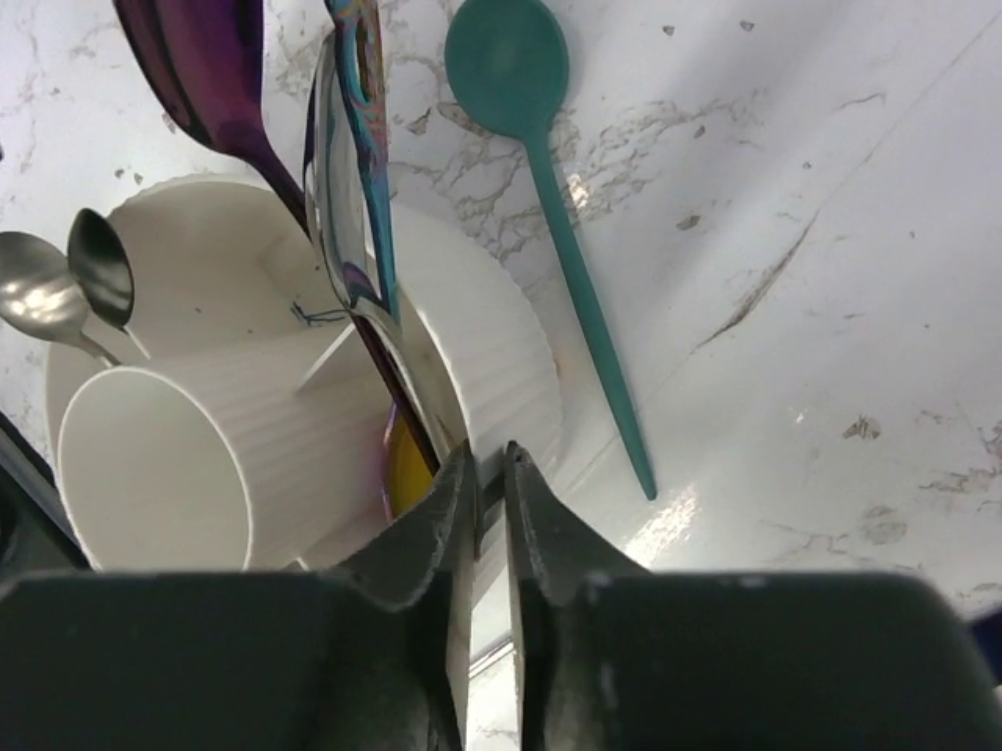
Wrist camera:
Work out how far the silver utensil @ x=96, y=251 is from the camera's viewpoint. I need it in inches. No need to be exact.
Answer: About 6 inches
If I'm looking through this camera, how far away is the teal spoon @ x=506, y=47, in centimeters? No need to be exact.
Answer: About 20 centimeters
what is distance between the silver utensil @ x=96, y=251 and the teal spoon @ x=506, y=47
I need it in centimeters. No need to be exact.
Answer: About 14 centimeters
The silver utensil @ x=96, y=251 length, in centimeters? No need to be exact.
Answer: About 3 centimeters
